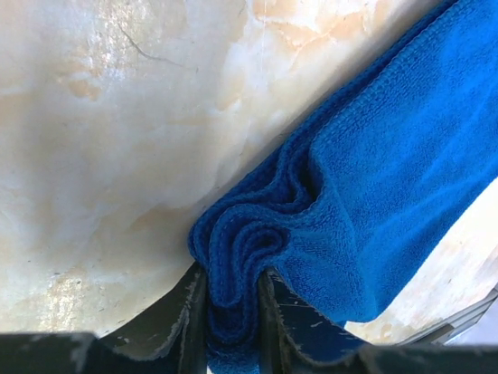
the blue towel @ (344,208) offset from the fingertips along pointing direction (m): 0.017
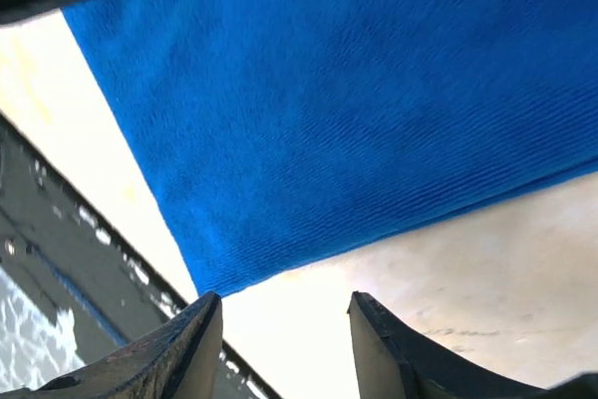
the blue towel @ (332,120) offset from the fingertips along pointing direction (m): 0.051
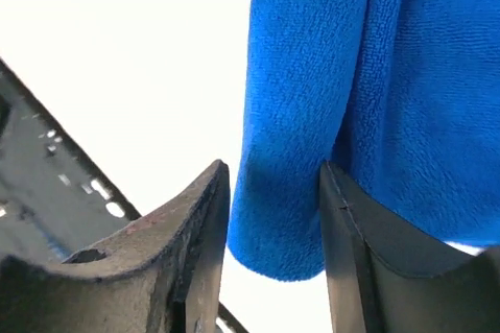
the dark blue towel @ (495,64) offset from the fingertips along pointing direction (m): 0.027
